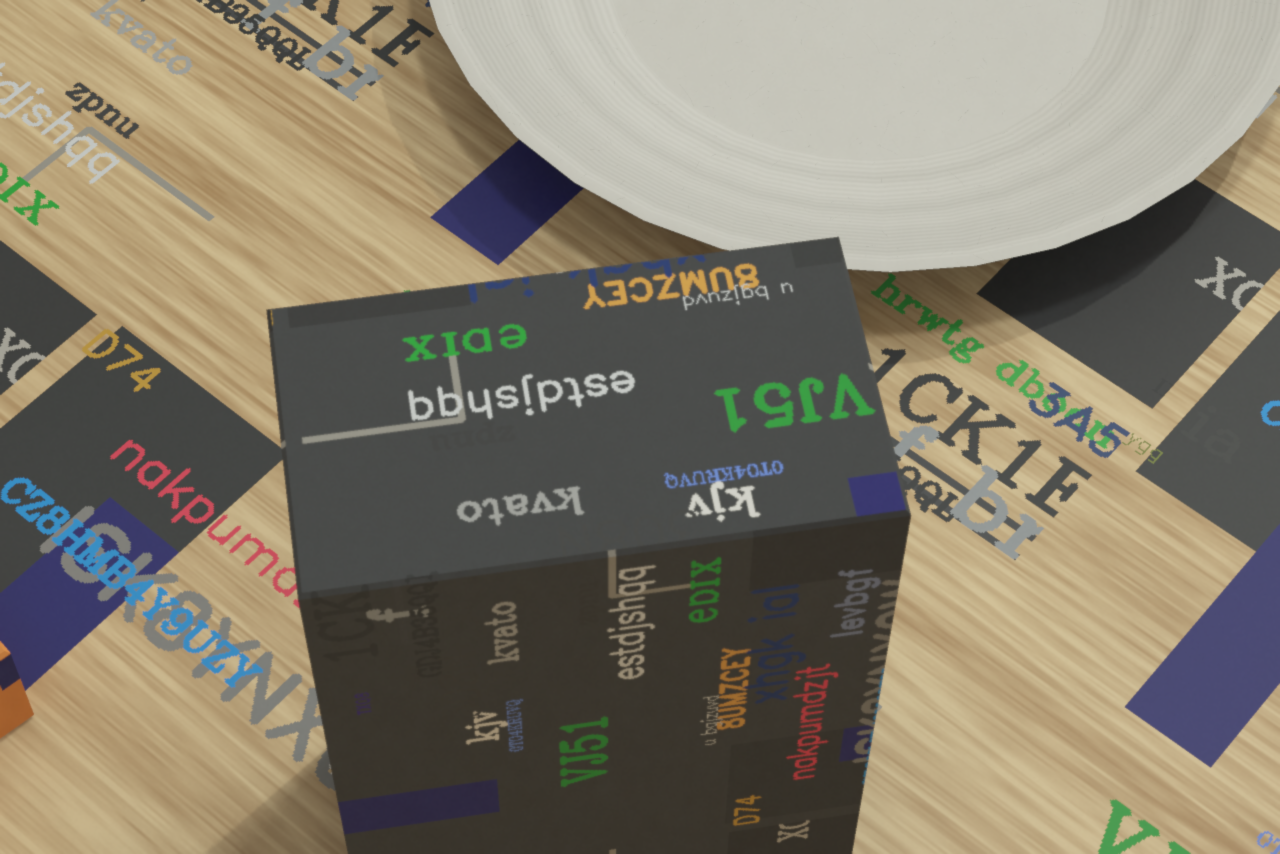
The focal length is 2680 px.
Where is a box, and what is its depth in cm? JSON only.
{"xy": [595, 555], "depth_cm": 43.5}
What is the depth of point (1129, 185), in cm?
65.8
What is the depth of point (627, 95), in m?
0.688
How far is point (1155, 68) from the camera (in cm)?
69.2
